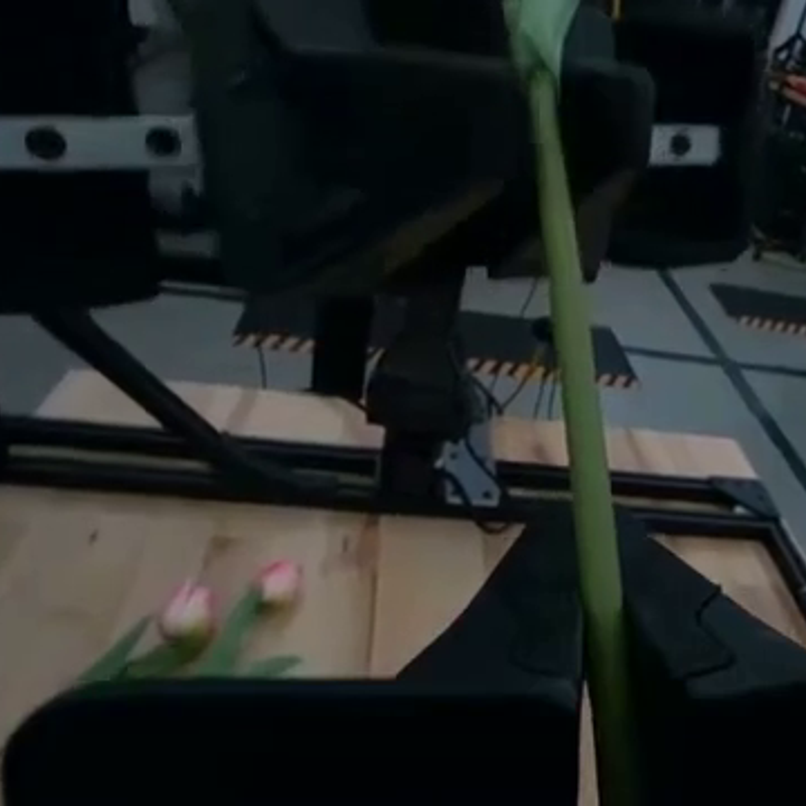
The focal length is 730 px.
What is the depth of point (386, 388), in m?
0.595
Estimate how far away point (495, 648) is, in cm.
6.3
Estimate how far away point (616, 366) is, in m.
2.720
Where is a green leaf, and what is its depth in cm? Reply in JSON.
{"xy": [124, 648], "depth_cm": 49.8}
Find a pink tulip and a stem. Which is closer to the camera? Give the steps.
Pink tulip: pixel (186, 616), depth: about 50.2 cm
Stem: pixel (601, 583), depth: about 7.9 cm
Comparison: 7.9 < 50.2
Closer to the camera: stem
